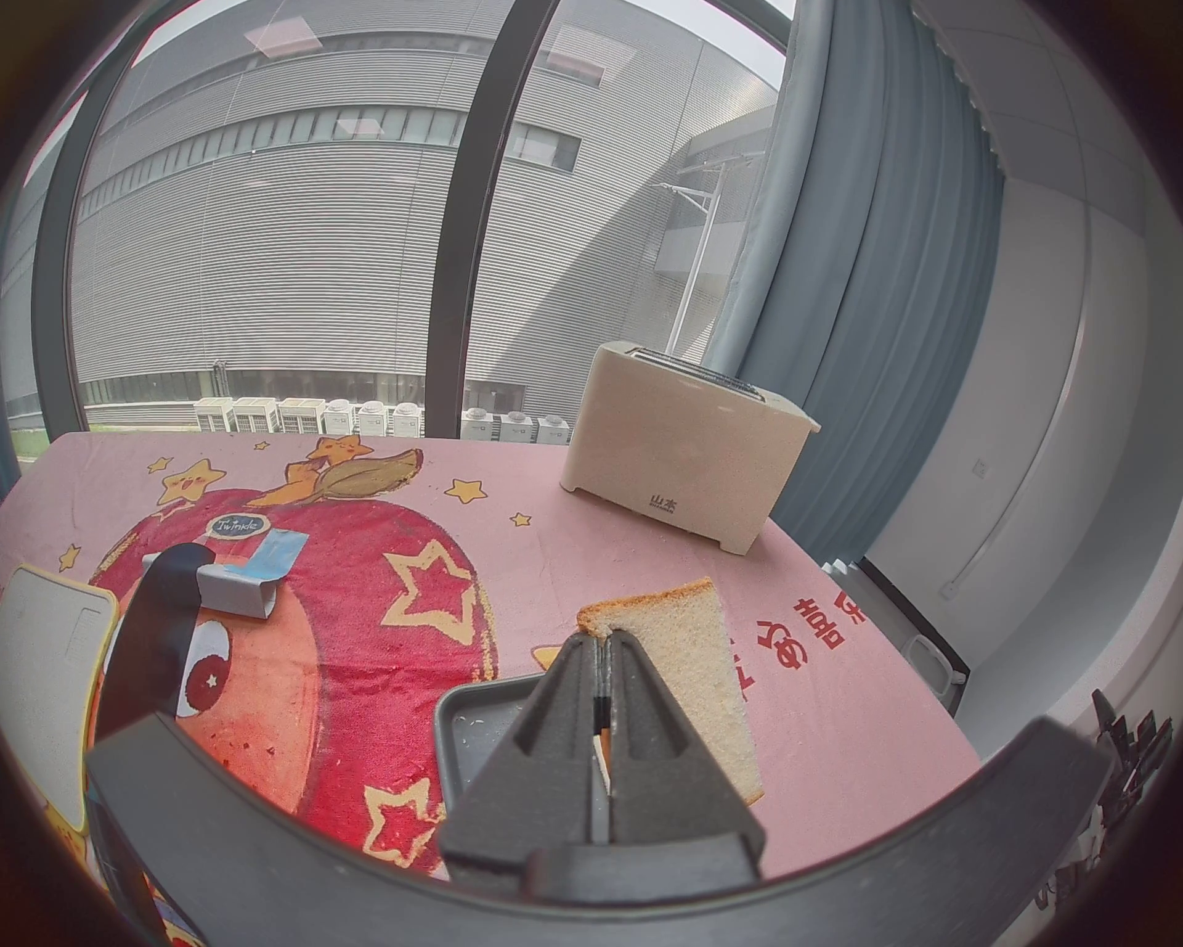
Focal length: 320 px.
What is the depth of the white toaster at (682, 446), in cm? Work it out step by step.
Real span ≈ 21.3 cm
Endpoints: (581, 407), (784, 485)
Span in the image = sqrt((784 - 581)^2 + (485 - 407)^2) = 217 px
Distance from the camera = focal length * real span / span in the image = 320 * 21.3 / 217 = 31.4 cm
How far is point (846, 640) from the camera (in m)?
0.243
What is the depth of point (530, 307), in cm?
62.7
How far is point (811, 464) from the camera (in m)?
0.940
